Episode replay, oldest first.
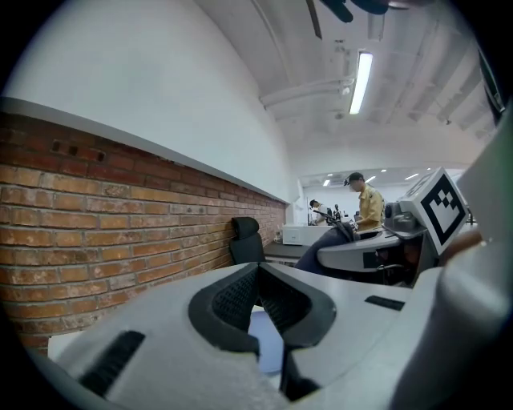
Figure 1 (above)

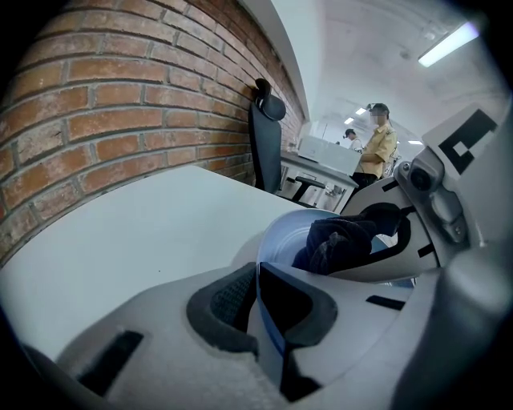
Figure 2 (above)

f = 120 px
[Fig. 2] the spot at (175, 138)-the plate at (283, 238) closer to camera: the plate at (283, 238)
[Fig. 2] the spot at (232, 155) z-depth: 0.589 metres
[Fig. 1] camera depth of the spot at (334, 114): 1.673 metres
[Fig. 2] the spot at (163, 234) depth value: 0.147 metres
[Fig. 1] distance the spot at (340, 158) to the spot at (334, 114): 1.150 metres
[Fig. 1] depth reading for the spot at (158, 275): 0.407 metres
